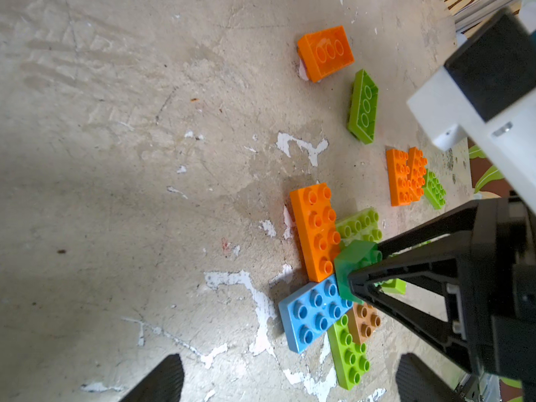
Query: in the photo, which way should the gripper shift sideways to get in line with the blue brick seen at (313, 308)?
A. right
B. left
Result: A
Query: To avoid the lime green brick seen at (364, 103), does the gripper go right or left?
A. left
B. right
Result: A
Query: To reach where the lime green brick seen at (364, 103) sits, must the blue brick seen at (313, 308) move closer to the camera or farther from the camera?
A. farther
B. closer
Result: A
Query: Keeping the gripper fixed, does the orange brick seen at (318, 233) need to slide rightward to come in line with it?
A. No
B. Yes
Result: A
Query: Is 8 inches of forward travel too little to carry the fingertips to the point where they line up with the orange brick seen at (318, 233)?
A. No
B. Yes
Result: A
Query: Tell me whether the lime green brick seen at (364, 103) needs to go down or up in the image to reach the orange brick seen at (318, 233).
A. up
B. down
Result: B
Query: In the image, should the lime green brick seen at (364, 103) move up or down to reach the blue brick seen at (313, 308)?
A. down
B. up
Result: A
